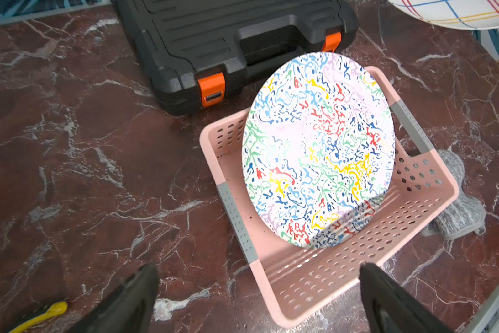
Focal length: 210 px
Locate a squiggle-patterned plate and estimate the distance from the camera (cm). 319,147, 30 cm
Give a pixel on a pink perforated basket, and its distance along the optical axis in cm. 315,291, 23 cm
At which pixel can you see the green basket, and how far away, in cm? I don't see the green basket anywhere in the frame.
